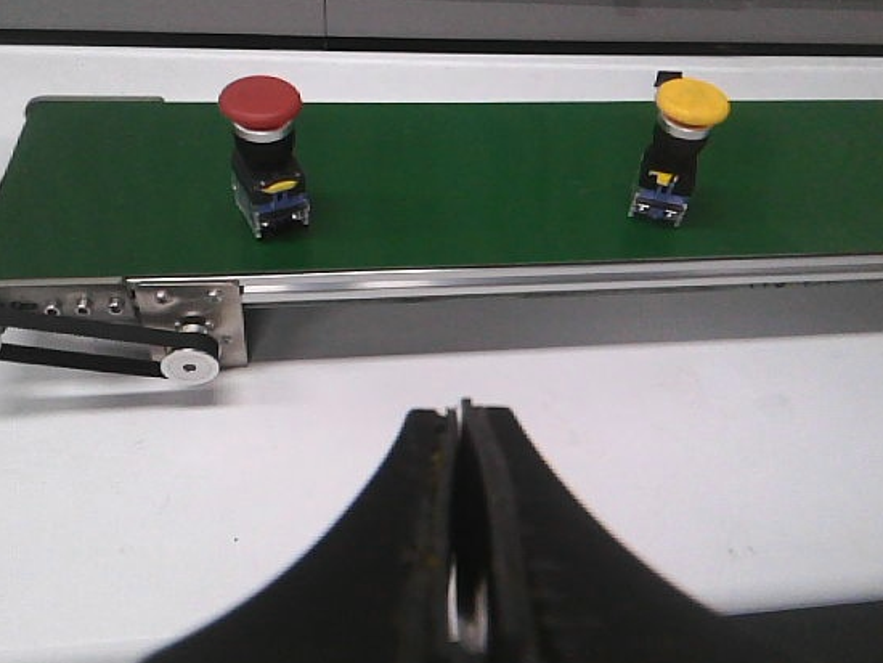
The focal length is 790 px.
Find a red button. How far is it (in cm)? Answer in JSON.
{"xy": [256, 101], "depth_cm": 37.2}
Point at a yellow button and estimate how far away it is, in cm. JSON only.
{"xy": [691, 101], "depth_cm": 39.8}
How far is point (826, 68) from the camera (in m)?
0.721
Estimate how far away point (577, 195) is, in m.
0.457
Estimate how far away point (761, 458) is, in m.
0.426
